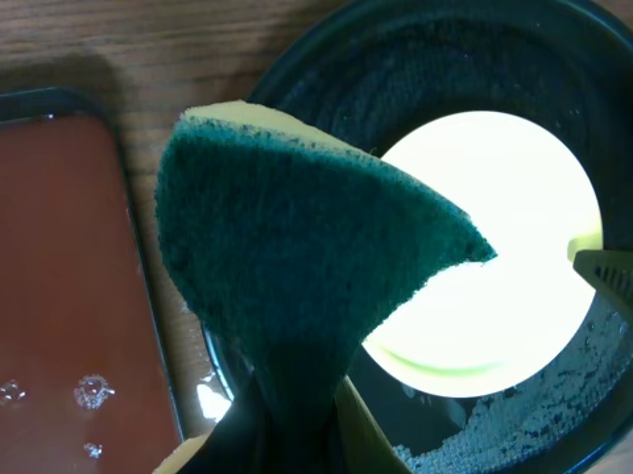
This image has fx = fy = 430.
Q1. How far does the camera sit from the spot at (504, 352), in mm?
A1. 308

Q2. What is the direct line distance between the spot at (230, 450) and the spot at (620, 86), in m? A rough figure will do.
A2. 0.36

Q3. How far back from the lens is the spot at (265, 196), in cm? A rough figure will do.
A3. 6

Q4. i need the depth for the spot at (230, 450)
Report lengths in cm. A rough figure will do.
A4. 6

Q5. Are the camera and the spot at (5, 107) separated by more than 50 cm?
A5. no

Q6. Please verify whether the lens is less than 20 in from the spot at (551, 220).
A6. yes

